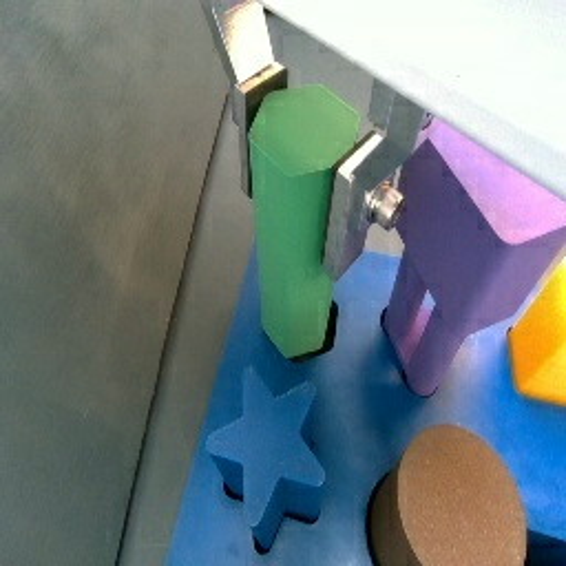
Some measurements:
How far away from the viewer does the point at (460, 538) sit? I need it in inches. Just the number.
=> 4.3
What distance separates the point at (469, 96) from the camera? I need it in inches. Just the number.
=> 2.5
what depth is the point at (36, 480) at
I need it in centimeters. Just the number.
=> 17.6
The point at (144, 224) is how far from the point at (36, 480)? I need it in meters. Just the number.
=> 0.144
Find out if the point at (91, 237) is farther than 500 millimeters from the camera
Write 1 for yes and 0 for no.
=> 0
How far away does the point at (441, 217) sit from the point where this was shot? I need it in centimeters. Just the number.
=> 12.1
